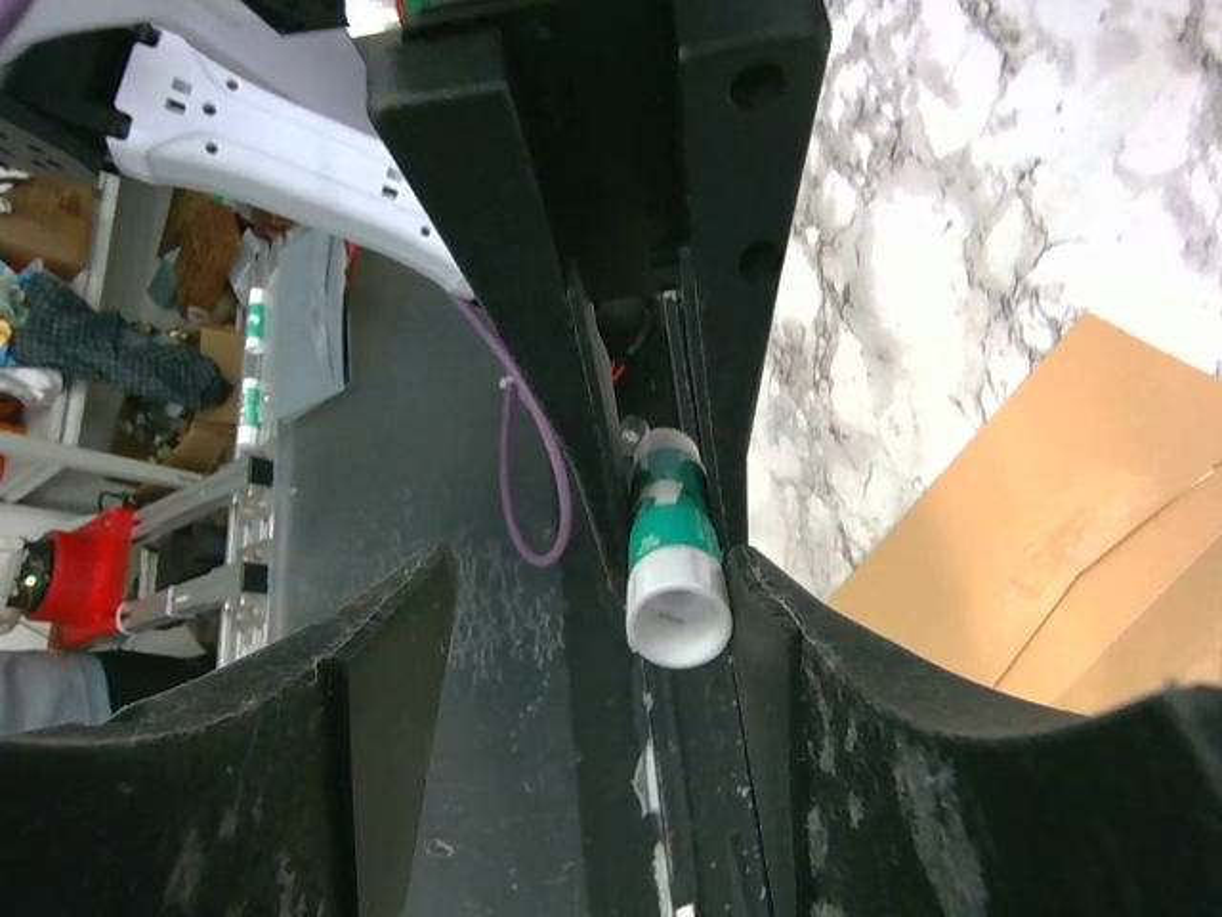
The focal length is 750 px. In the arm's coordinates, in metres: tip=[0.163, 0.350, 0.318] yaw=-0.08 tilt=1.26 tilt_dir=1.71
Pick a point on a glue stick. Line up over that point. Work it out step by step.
Glue stick: at (678, 554)
Where the gripper would land: (938, 652)
Error right in the picture ≈ 0.019 m, ignoring height (the point only appears left of the landing spot because of the viewpoint)
Error up in the picture ≈ 0.000 m
Picture right, in the arm's axes = (cos(yaw), sin(yaw)) = (cos(-0.08), sin(-0.08)) = (0.997, -0.080)
Picture up, in the arm's axes = (-sin(yaw), cos(yaw)) = (0.080, 0.997)
Move = error right · picture right + error up · picture up = 0.019 · (0.997, -0.080) + 0.000 · (0.080, 0.997) = (0.019, -0.002) m
Goal = tip + move = (0.163, 0.350) + (0.019, -0.002) = (0.182, 0.348) m
Length of the move = √(0.019² + (-0.002)²) = 0.019 m
Lined up before moving (within 0.02 m)? 0.019 < 0.02, so yes
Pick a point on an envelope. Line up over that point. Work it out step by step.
Envelope: at (1070, 535)
Where the gripper would land: (938, 652)
Error right in the picture ≈ 0.070 m
Error up in the picture ≈ 0.051 m
Picture right, in the arm's axes = (cos(yaw), sin(yaw)) = (cos(-0.08), sin(-0.08)) = (0.997, -0.080)
Picture up, in the arm's axes = (-sin(yaw), cos(yaw)) = (0.080, 0.997)
Move = error right · picture right + error up · picture up = 0.070 · (0.997, -0.080) + 0.051 · (0.080, 0.997) = (0.074, 0.045) m
Goal = tip + move = (0.163, 0.350) + (0.074, 0.045) = (0.237, 0.395) m
Length of the move = √(0.074² + 0.045²) = 0.087 m
Lined up before moving (within 0.02 m)? 0.087 ≥ 0.02, so no
